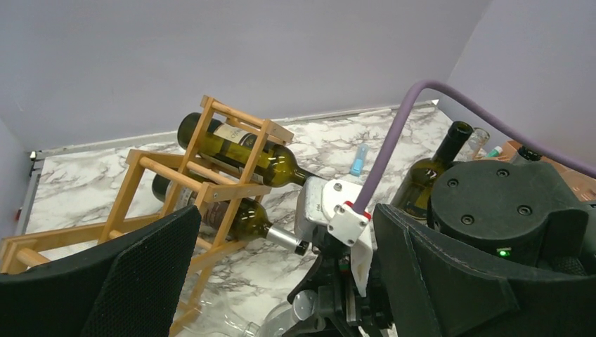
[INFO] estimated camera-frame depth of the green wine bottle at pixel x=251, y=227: 19.7 inches.
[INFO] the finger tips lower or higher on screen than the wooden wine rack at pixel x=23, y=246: Higher.
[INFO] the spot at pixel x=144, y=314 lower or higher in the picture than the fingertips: Lower.
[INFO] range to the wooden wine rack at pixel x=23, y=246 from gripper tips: 11.7 inches.
